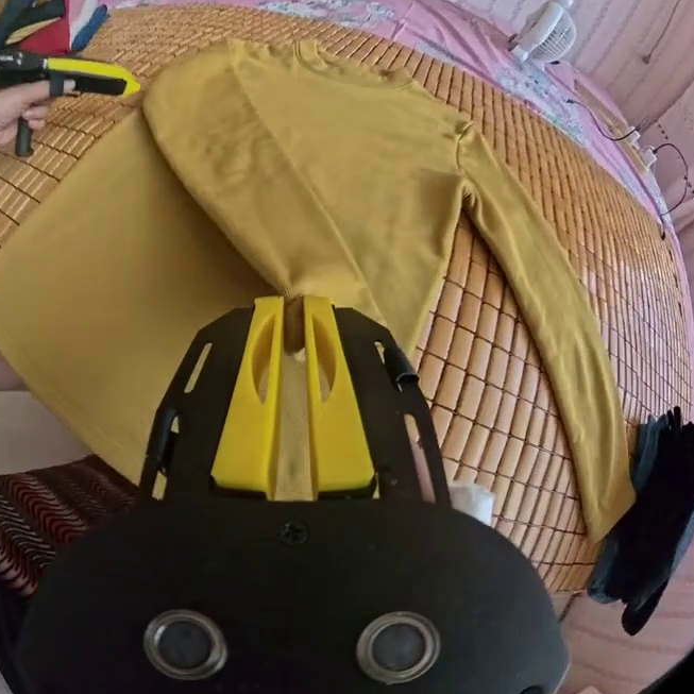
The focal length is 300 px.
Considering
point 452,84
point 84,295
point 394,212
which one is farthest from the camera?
point 452,84

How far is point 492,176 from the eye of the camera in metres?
0.374

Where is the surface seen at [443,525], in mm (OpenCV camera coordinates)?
(20, 36, 54)

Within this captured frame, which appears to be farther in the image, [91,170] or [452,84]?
[452,84]

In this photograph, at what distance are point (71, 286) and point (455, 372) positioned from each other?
0.397m

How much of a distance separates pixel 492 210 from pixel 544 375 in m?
0.209

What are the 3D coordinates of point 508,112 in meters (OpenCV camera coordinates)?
(0.376, -0.469, 0.461)

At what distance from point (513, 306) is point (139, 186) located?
1.492ft

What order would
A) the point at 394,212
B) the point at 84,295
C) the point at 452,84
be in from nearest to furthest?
the point at 84,295 → the point at 394,212 → the point at 452,84

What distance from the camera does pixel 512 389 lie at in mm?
304

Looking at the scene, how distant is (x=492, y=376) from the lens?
300mm

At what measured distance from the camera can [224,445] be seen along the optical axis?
6.5 centimetres

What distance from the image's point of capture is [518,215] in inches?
14.48

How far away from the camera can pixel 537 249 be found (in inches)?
14.21

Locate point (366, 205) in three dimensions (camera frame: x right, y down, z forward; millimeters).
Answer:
(25, -153, 301)

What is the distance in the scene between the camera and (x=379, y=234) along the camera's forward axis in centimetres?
29.7

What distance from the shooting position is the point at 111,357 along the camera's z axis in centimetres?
21.1

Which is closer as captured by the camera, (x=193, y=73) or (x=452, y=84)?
(x=193, y=73)

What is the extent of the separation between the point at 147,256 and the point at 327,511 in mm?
285

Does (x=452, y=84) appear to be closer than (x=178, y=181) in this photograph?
No

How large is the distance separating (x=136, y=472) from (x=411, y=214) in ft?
1.248

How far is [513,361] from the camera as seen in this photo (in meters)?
0.311

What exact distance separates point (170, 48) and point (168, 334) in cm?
58.6
